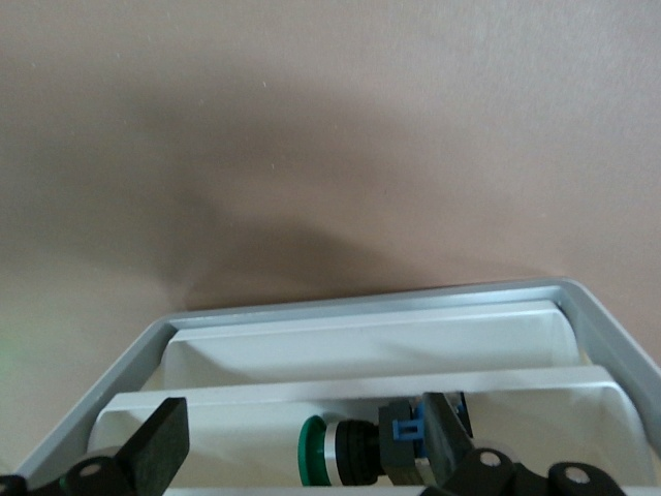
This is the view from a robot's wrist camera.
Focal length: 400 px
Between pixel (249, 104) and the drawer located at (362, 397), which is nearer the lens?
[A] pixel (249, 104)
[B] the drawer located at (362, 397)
B
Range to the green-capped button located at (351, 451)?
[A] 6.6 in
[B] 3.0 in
A
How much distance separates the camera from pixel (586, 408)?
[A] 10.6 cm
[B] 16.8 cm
B
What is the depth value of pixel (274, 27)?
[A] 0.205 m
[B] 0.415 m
A
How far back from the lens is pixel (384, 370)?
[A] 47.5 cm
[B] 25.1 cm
B
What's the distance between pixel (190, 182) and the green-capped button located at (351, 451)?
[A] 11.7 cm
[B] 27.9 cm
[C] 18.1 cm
C
